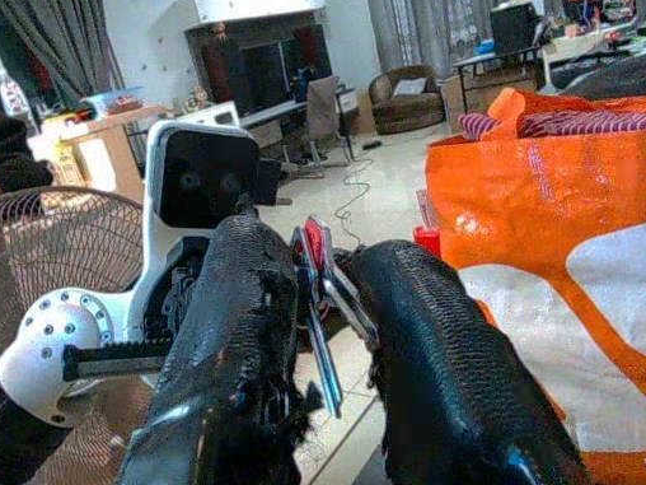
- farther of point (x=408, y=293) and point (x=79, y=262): Point (x=79, y=262).
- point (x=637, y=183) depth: 14.5 in.
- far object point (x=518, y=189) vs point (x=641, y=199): Point (x=518, y=189).
